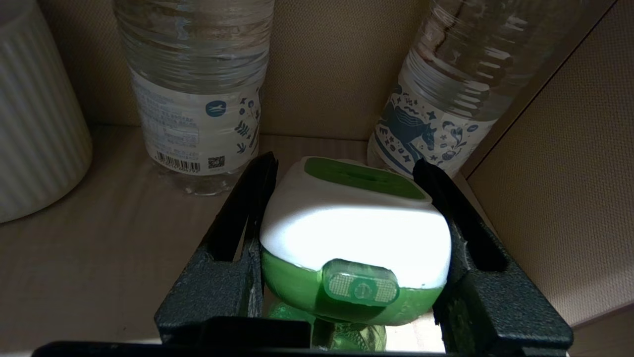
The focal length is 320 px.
Q1. What's the distance from my viewpoint to pixel x=116, y=91?
(A) 220 mm
(B) 404 mm
(C) 741 mm
(D) 120 mm
A1. (A)

Q2. Which would the camera see as farther away: pixel x=472, y=31 or pixel x=383, y=105?
(A) pixel x=472, y=31
(B) pixel x=383, y=105
A2. (B)

Q3. Pixel x=584, y=222 vs pixel x=371, y=292: is the first one nearer the camera?
(A) Yes
(B) No
A3. (B)

